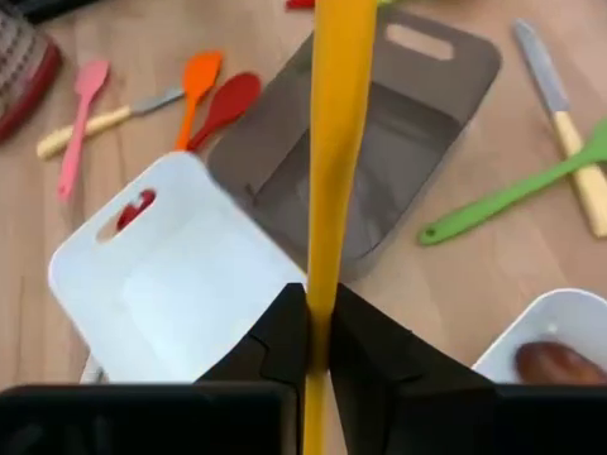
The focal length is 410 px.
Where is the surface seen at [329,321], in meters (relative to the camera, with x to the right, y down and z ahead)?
(0.005, 0.020, 0.089)

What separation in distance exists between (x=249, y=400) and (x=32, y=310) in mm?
411

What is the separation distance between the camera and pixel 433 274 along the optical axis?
319 mm

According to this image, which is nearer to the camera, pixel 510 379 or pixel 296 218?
pixel 510 379

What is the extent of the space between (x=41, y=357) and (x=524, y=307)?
393 mm

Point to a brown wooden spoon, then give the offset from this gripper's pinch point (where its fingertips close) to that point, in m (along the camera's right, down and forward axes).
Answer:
(555, 362), offset (0.156, 0.065, 0.158)

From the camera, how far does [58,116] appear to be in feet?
1.460

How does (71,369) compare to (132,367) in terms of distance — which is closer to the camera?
(132,367)

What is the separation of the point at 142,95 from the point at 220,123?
0.370ft

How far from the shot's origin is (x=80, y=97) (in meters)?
0.451

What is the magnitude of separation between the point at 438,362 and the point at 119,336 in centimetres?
29.9

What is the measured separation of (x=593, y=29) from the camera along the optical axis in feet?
1.246

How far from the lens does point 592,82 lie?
1.178 ft

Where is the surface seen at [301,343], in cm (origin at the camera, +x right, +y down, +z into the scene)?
(0.0, 2.0, 7.1)

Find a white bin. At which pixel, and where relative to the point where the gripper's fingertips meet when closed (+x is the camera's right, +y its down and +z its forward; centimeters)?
(587, 334), offset (16.5, 4.3, 14.2)

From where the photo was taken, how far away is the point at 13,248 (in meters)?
0.386

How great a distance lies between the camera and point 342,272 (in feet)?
1.046

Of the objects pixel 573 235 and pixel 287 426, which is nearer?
pixel 287 426

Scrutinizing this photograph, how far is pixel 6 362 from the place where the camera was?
13.44 inches
